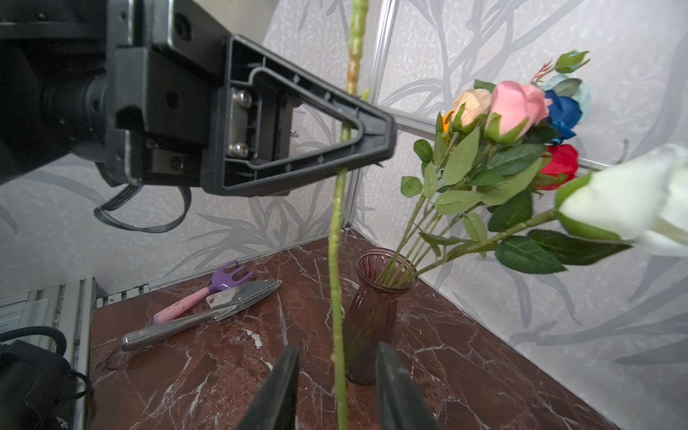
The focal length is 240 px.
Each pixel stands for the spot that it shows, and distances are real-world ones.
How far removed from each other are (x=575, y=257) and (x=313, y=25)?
0.666m

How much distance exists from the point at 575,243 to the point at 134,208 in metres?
0.699

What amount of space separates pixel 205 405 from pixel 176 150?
414 millimetres

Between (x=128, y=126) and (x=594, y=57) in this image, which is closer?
(x=128, y=126)

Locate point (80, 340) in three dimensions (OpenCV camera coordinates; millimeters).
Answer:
(-438, 200, 415)

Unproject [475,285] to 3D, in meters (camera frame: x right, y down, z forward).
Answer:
(0.368, 0.167, 0.633)

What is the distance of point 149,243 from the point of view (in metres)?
0.573

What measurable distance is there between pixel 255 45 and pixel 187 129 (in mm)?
44

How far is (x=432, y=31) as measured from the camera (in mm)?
612

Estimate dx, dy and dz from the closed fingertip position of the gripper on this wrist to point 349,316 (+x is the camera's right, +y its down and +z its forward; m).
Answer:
(0.026, 0.108, 0.316)

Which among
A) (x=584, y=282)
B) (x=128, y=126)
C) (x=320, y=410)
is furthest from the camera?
(x=584, y=282)

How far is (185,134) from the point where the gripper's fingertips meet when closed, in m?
0.104

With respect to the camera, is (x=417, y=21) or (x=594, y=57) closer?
(x=594, y=57)

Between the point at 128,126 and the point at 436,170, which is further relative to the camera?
the point at 436,170

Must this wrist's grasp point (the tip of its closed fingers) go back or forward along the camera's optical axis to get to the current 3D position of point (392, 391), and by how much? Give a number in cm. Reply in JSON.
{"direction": "back", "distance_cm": 2.5}

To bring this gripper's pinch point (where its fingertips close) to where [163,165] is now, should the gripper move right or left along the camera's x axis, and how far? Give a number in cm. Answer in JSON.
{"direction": "left", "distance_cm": 7.1}

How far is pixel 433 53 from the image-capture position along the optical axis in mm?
619

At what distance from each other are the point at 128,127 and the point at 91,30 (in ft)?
0.251

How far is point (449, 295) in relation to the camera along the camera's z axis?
68.2 centimetres

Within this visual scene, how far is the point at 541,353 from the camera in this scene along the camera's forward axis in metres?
0.541

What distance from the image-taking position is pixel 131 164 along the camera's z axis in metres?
0.090

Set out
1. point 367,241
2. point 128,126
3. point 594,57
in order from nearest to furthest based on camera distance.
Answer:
point 128,126 < point 594,57 < point 367,241

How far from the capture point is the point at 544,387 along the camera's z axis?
48.3 cm

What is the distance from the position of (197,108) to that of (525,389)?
2.208 feet

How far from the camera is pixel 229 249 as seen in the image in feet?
2.326

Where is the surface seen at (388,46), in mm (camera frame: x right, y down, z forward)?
(157, -469, 708)

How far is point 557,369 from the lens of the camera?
1.710 feet
